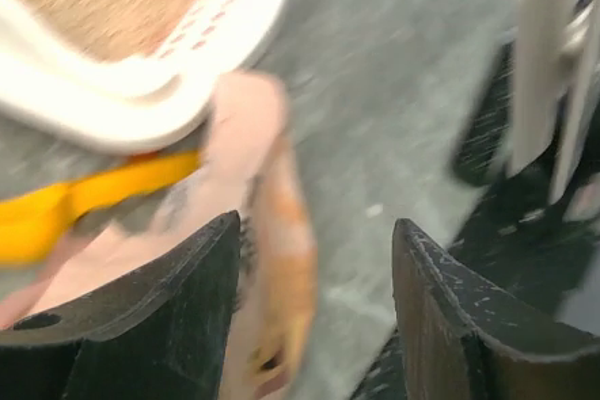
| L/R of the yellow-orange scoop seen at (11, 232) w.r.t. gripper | left |
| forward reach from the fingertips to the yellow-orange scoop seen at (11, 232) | 9.7 cm |
